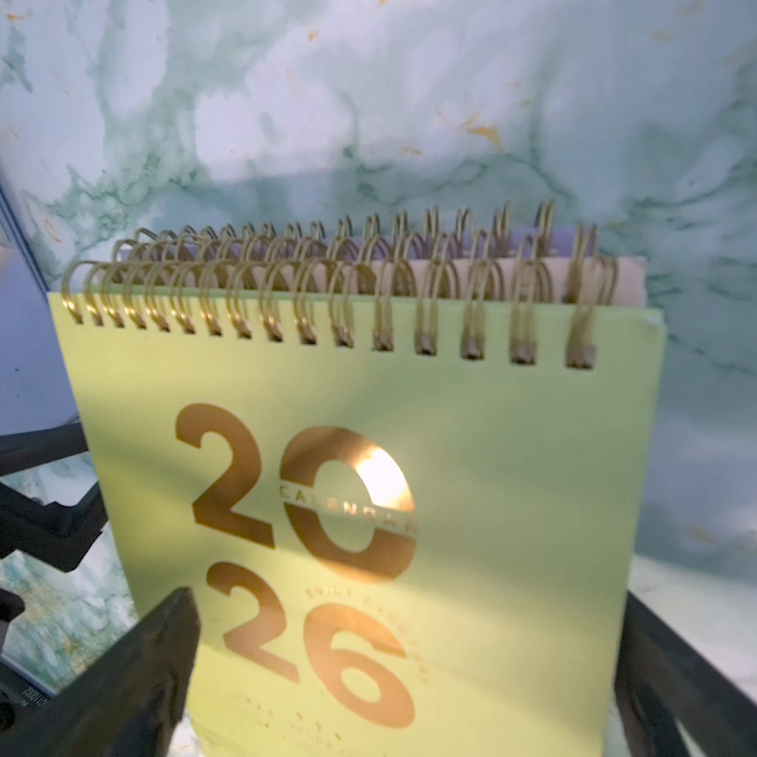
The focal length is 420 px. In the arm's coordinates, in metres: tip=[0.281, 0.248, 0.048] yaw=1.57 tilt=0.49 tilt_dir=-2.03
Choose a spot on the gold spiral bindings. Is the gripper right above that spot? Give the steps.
Gold spiral bindings: pixel (334, 295)
Spot straight below the gripper: (390, 609)
Error right in the picture: about -0.011 m
Error up in the picture: about 0.066 m
Picture right, in the arm's axes = (cos(yaw), sin(yaw)) = (cos(1.57), sin(1.57)) = (0.001, 1.000)
Picture up, in the arm's axes = (-sin(yaw), cos(yaw)) = (-1.000, 0.001)
Move = error right * picture right + error up * picture up = -0.011 * (0.001, 1.000) + 0.066 * (-1.000, 0.001) = (-0.066, -0.011) m
Target = tip + move = (0.281, 0.248) + (-0.066, -0.011) = (0.215, 0.237) m
Distance to move = sqrt((-0.066)^2 + (-0.011)^2) = 0.067 m
Lined up (within 0.02 m)? 0.067 >= 0.02, so no
